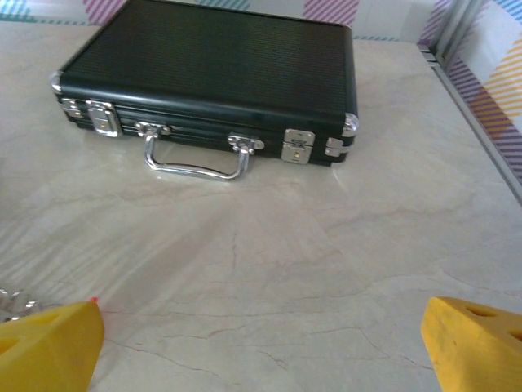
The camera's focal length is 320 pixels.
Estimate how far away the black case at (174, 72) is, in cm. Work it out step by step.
Actual size ≈ 28.7 cm
Endpoints: (71, 58), (356, 99)
Apparent size = √((356 - 71)² + (99 - 58)²) = 288 px
Distance from the camera = focal length × actual size / apparent size = 320 × 28.7 / 288 = 31.9 cm
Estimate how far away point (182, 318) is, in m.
0.237
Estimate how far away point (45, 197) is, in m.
0.295
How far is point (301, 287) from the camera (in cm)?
25.9
